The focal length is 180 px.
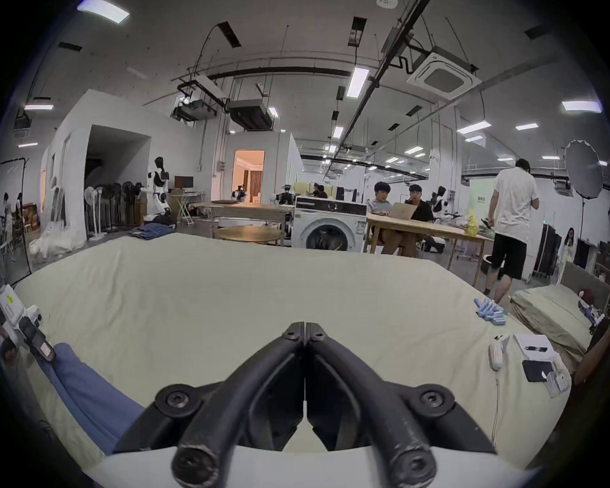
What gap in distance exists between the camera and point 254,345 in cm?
31.0

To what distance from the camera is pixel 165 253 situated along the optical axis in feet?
2.23

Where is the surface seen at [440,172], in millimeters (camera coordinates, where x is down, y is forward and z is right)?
(-2452, 4946, 4676)

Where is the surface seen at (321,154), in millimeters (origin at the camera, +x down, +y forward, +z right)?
(-4353, 8306, 785)

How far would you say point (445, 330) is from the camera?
0.36 m

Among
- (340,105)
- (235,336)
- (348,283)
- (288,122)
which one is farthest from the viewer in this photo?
(288,122)

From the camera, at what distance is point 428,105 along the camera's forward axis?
468.8 cm

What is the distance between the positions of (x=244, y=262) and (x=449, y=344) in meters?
0.75

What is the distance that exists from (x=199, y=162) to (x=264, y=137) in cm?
239.4

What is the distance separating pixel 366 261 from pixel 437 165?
6593 millimetres

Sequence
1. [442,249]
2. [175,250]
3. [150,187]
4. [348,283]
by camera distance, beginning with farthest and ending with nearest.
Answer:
1. [442,249]
2. [150,187]
3. [175,250]
4. [348,283]

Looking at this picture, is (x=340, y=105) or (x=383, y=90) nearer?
(x=383, y=90)

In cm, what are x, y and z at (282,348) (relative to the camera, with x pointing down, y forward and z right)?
(5.3, 8.3, -1.1)

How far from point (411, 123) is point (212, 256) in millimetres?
9858

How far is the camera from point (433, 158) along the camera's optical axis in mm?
5139

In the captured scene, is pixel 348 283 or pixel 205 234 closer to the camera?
pixel 348 283

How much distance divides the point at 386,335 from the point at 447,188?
22.766ft

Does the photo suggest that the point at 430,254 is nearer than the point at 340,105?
Yes

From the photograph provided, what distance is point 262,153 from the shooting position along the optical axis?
605.4 centimetres

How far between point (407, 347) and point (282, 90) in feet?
26.87

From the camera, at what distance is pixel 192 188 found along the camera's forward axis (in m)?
5.19

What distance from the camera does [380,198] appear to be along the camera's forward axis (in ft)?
7.73

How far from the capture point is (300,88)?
17.609 ft
